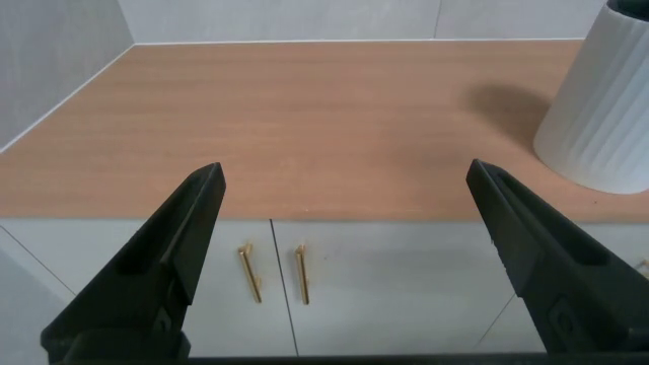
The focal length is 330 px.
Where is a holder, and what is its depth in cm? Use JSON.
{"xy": [603, 101], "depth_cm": 36.4}
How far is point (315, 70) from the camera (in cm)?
71.8
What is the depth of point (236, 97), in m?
0.632
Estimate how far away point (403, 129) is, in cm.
53.4
